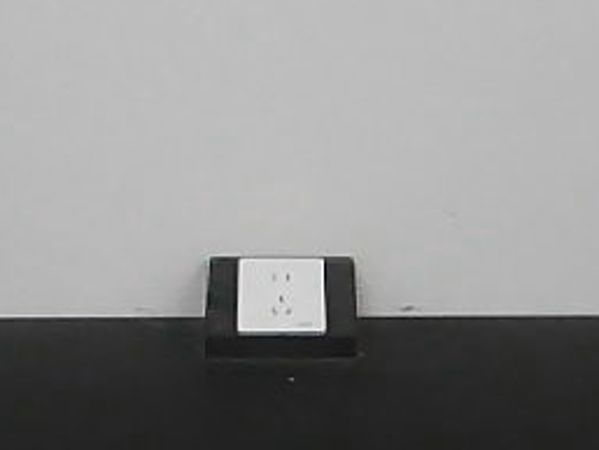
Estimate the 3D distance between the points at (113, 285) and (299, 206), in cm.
20.3
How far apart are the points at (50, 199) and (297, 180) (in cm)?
23.7
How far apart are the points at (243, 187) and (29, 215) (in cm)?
20.7
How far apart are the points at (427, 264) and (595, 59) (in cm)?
25.1
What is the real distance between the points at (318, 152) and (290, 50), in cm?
10.2
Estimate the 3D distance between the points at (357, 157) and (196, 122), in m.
0.156
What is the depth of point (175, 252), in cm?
112.9
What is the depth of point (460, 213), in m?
1.114
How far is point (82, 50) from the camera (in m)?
1.040
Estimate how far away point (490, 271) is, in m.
1.143
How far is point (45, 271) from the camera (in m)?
1.132
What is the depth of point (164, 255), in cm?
113.0
